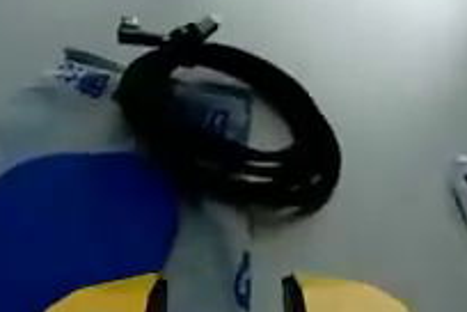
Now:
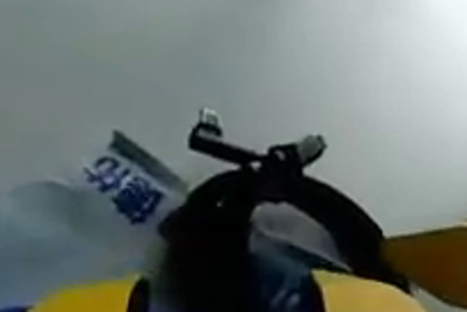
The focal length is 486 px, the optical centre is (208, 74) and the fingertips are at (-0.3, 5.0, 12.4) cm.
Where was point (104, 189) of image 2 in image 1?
[68, 81]
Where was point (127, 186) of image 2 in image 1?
[83, 77]
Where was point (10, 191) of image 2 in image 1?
[5, 97]
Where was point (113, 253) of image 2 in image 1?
[85, 119]
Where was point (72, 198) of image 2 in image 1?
[48, 92]
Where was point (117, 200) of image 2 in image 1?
[79, 87]
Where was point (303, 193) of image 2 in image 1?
[212, 56]
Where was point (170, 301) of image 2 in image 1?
[131, 139]
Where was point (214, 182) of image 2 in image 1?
[140, 60]
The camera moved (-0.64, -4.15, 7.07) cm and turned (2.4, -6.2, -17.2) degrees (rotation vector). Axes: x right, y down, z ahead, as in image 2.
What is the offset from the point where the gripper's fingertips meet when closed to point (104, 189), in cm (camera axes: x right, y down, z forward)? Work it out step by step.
Match in image 1: (68, 81)
Lens distortion: small
Corrected for the turn = (68, 81) rotated by (-2.4, 6.2, 17.2) degrees = (124, 68)
Disparity in y = 68 − 189 = -121 px
Pixels from centre = 68 − 74 = -6 px
Depth = (focal length × move down − pixels from centre × move ahead) / disparity = (486 × (-4.15) − (-6) × 7.07) / (-121) = (-2016.9 − (-42.42)) / (-121) = -1974.48 / (-121) = 16.3 cm
Right of the camera ≈ -3.7 cm
Down from the camera ≈ 4.0 cm
From the fingertips = (right, down, depth) − fingertips = (-3.7, 4.0, 16.3) − (-0.3, 5.0, 12.4) = (-3.4, -1.0, 3.9) cm
Would the fingertips close on that exact spot? no
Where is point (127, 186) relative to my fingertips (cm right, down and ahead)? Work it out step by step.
Match in image 1: (83, 77)
Lens distortion: small
Corrected for the turn = (83, 77) rotated by (-2.4, 6.2, 17.2) degrees = (139, 68)
Disparity in y = 68 − 186 = -118 px
Pixels from centre = 68 − 74 = -6 px
Depth = (focal length × move down − pixels from centre × move ahead) / disparity = (486 × (-4.15) − (-6) × 7.07) / (-118) = (-2016.9 − (-42.42)) / (-118) = -1974.48 / (-118) = 16.7 cm
Right of the camera ≈ -2.9 cm
Down from the camera ≈ 4.0 cm
From the fingertips = (right, down, depth) − fingertips = (-2.9, 4.0, 16.7) − (-0.3, 5.0, 12.4) = (-2.6, -1.0, 4.3) cm
Would the fingertips close on that exact spot? no
